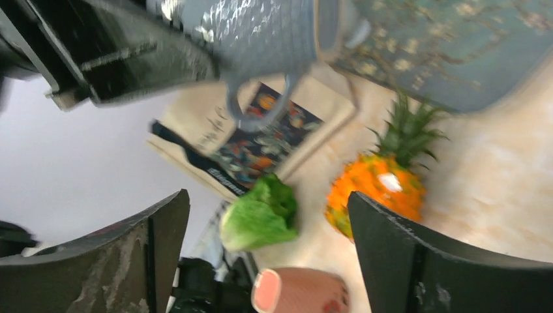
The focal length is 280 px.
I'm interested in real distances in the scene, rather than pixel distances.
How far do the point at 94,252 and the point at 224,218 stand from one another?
0.478 m

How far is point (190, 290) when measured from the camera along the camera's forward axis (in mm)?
422

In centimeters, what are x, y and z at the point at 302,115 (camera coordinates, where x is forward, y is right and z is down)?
(49.4, 4.5, -7.6)

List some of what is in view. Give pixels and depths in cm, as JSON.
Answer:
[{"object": "tray", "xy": [469, 52], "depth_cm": 35.8}]

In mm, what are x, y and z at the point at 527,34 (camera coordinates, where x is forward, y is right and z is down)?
(310, 279, -138)

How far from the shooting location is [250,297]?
0.498 meters

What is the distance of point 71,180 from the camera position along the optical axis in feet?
2.036

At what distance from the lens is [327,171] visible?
0.493m

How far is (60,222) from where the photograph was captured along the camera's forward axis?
647 mm

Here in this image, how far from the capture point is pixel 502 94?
0.306 m

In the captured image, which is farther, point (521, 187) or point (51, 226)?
point (51, 226)

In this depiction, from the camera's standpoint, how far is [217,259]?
66.2 centimetres

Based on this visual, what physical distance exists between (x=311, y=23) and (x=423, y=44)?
0.383 meters

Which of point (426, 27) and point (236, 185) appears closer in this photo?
point (426, 27)

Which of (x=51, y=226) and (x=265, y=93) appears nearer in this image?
(x=265, y=93)

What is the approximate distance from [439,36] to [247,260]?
50.8cm

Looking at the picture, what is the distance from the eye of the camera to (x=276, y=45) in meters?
0.134

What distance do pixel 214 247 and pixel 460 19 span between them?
66.3cm
